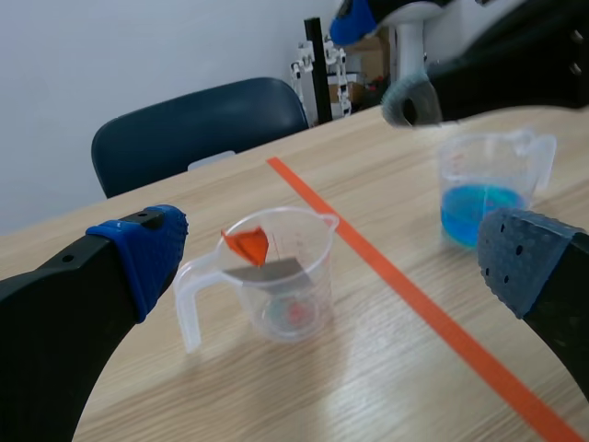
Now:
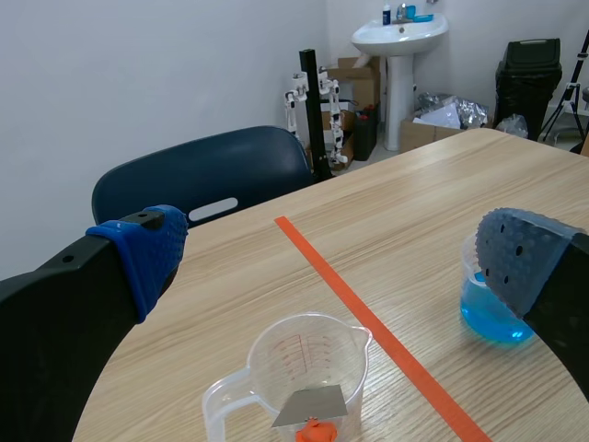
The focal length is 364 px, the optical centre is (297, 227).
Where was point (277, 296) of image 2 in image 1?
hidden
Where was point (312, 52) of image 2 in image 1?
[317, 20]
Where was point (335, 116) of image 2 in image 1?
[342, 87]
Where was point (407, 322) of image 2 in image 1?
[388, 236]
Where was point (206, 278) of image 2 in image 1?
[197, 210]
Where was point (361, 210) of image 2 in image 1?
[352, 148]
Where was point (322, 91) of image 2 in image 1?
[328, 61]
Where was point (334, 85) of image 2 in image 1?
[341, 54]
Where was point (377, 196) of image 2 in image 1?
[370, 136]
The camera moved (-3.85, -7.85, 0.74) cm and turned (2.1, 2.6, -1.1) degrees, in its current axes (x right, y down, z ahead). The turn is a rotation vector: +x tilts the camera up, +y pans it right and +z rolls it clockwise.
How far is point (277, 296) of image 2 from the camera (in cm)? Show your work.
In image 1: hidden, so can't triangulate
Depth ≈ 45.3 cm
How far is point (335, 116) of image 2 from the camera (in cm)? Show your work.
In image 1: (342, 87)
Lens distortion: small
Without the rotation = (342, 87) rotated by (-2.1, -2.6, 1.1) degrees = (327, 103)
Disparity in y = 103 - 116 = -13 px
Pixels from centre = 103 - 227 = -124 px
Depth = (focal length * move down - pixels from centre * move ahead) / disparity = (364 * (-7.85) - (-124) * 0.74) / (-13) = (-2857.4 - (-91.76)) / (-13) = -2765.64 / (-13) = 212.7 cm
